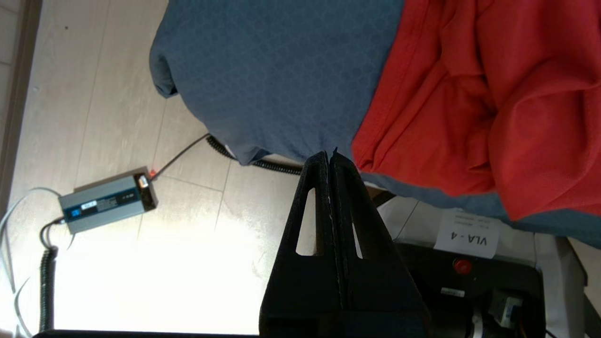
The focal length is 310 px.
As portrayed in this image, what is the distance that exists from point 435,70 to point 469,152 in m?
0.06

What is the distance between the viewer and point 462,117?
18.9cm

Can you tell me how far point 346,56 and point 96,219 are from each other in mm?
817

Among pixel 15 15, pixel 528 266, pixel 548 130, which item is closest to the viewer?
pixel 548 130

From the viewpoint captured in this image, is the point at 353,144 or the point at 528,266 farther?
the point at 528,266

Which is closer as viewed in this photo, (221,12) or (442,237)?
(221,12)

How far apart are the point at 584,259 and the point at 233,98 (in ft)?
2.01

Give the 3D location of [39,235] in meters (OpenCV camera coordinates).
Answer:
(-0.710, 0.180, 0.826)

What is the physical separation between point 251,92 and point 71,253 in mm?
863

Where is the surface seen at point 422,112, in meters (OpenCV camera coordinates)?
(0.077, -0.035, 0.195)

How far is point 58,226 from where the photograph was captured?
798mm

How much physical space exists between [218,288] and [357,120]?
2.406ft

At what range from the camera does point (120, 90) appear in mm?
767

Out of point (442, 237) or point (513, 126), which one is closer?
point (513, 126)

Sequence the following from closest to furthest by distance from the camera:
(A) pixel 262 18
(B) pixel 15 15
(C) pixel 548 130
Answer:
(C) pixel 548 130 < (A) pixel 262 18 < (B) pixel 15 15

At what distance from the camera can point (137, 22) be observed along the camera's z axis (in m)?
0.74

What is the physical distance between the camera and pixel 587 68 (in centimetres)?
14.0

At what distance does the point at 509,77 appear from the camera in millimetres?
158

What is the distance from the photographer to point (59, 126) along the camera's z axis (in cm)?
80.1

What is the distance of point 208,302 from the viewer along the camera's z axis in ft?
2.69

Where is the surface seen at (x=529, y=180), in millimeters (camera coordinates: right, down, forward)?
(132, 7, 176)

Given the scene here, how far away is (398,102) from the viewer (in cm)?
19.9

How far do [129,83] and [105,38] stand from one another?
0.397 feet
